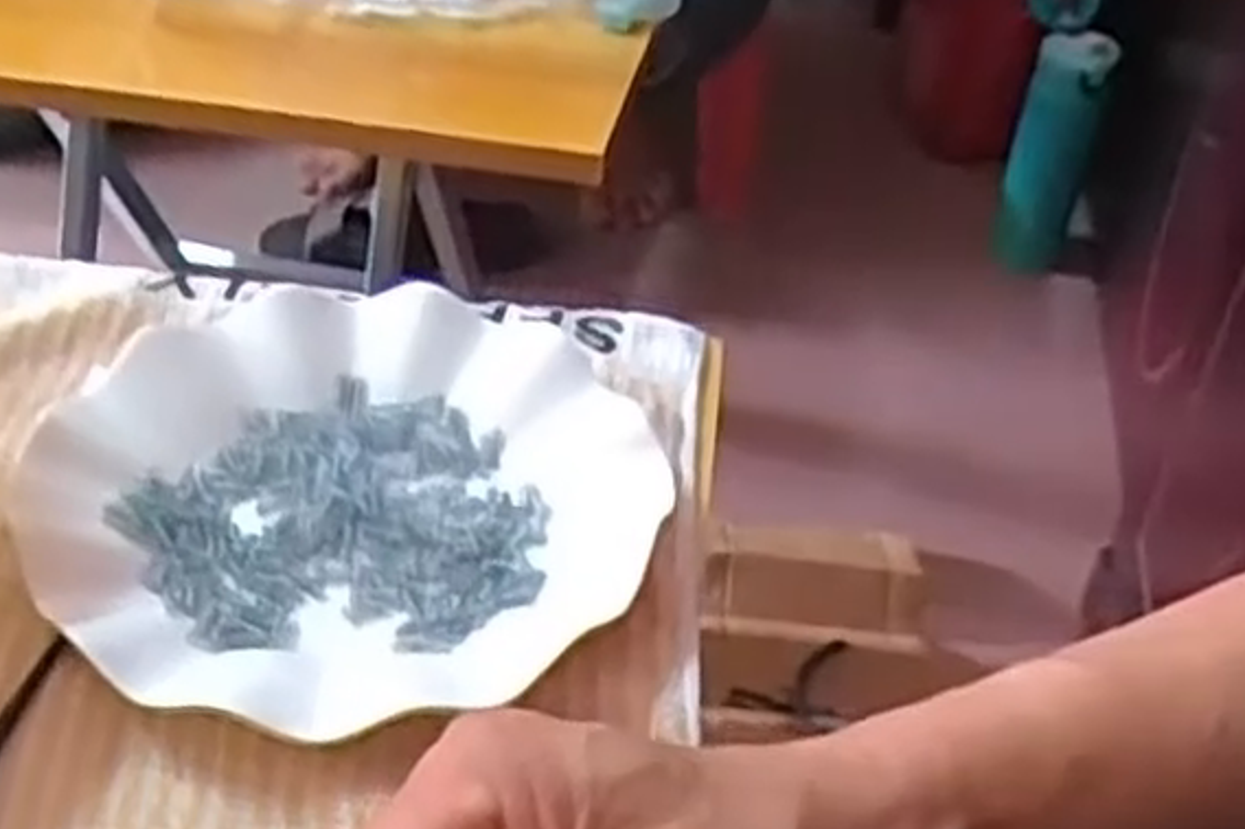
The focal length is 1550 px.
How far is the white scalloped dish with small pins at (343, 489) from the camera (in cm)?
47.3
